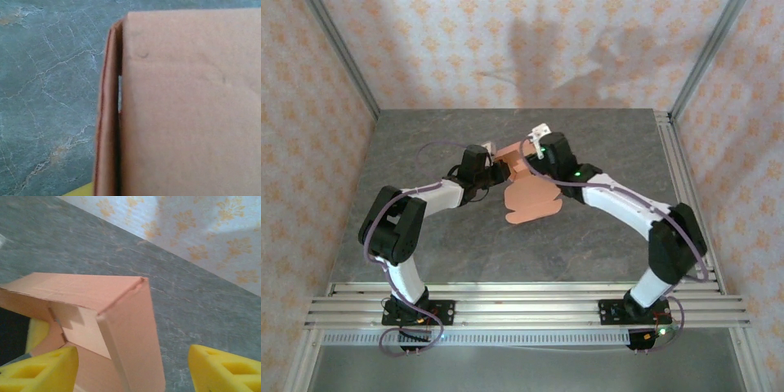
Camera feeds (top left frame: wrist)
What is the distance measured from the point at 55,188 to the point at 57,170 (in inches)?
0.45

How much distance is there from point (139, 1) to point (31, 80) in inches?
6.05

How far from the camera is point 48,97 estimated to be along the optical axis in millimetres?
171

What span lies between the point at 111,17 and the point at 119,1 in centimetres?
2.5

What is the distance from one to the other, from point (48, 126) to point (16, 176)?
1.45 inches

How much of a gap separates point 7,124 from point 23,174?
0.033 meters

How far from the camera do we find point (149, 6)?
270 mm

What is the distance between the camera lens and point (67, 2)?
0.201 m

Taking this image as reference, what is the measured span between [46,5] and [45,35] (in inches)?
1.05

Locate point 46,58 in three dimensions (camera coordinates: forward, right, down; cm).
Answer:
(17.7, -6.2, -2.9)

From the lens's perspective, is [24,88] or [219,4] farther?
[219,4]

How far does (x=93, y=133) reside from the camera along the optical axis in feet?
0.620

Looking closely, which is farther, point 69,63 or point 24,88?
point 69,63

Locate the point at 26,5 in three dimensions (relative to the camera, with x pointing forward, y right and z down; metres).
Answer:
(0.176, -0.078, -0.069)

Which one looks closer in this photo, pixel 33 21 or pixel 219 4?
pixel 33 21

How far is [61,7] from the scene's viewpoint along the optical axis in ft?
0.641

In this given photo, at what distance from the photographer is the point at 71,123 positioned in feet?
0.586

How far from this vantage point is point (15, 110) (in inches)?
6.12

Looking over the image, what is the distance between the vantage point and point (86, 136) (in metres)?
0.184

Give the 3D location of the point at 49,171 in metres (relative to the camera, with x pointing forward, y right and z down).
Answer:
(0.161, -0.054, 0.049)

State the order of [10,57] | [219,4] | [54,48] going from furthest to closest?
[219,4], [54,48], [10,57]

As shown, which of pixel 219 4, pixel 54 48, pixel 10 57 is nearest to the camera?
pixel 10 57

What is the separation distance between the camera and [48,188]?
0.518ft
